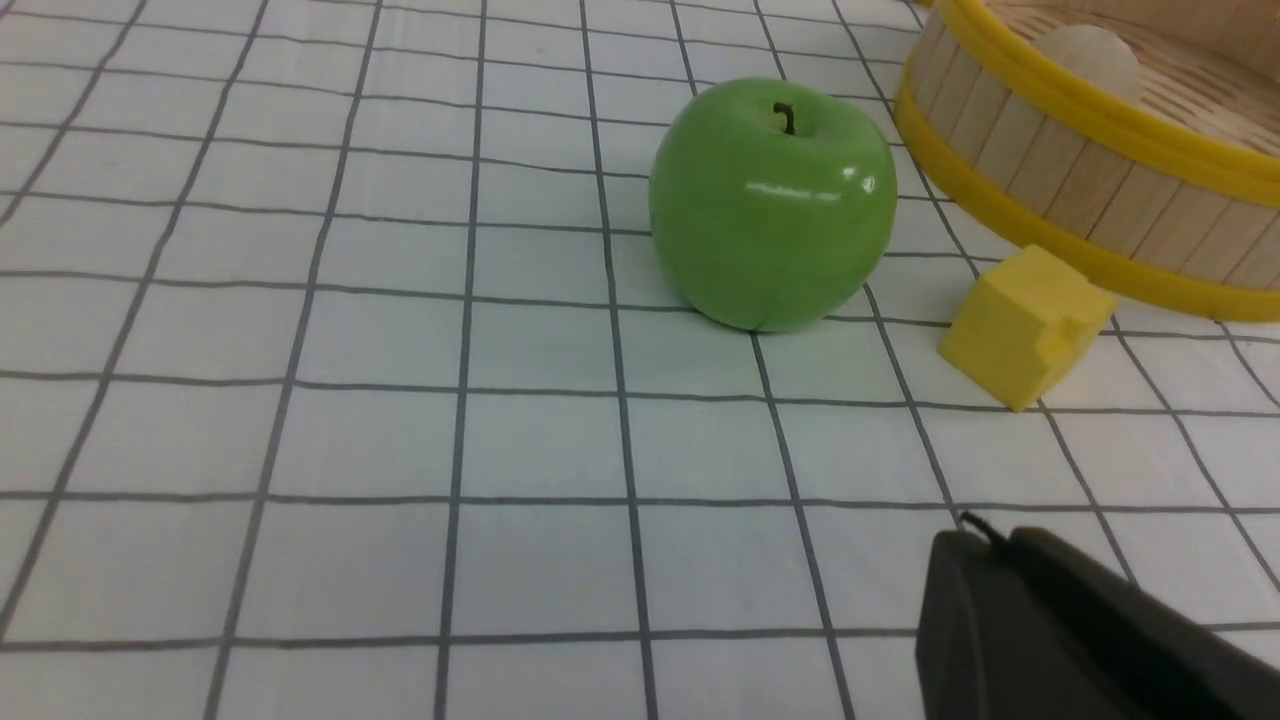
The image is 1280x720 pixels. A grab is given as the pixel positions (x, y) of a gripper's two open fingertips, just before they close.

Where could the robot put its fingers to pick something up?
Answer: [[640, 158], [902, 259]]

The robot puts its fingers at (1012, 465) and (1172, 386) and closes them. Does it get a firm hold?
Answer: No

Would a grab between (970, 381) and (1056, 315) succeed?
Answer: Yes

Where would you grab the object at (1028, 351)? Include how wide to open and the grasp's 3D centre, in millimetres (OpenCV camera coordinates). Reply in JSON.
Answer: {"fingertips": [[903, 326], [1106, 341]], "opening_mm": 76, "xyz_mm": [124, -13, 312]}

